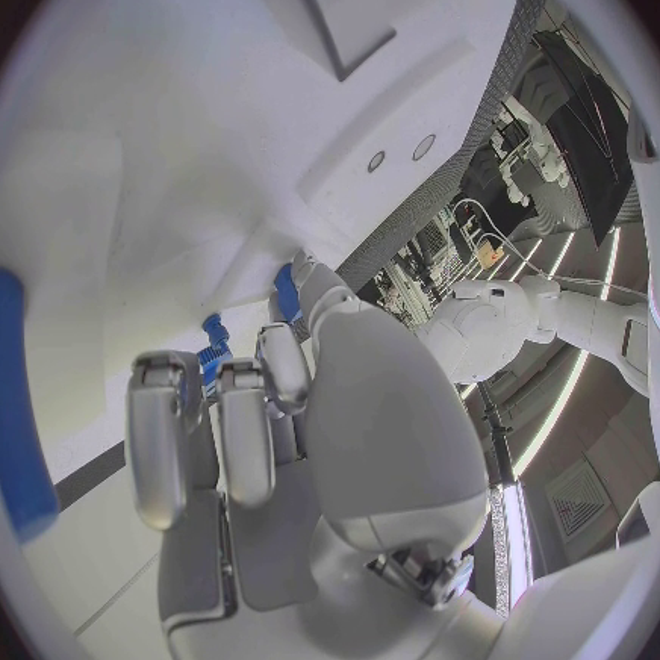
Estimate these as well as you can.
Q1. Which of the point at x=276, y=185 and the point at x=235, y=298 is at the greater distance from the camera?
A1. point at x=235, y=298

Q2. Compute the depth of the point at x=150, y=318 in camera coordinates. In centimetres, please. Digits only.
A2. 7.7

Q3. Which is closest to the camera between the point at x=373, y=150 and the point at x=200, y=324?
A3. point at x=373, y=150

Q4. Range to the point at x=255, y=191? In centimetres, please. Digits only.
A4. 7.3

Q5. I'm checking: the point at x=457, y=144 further than 35 cm from the camera?
A5. No

Q6. How distant is the point at x=276, y=185 from the point at x=150, y=318? In centimetres, please. Digits only.
A6. 7.8

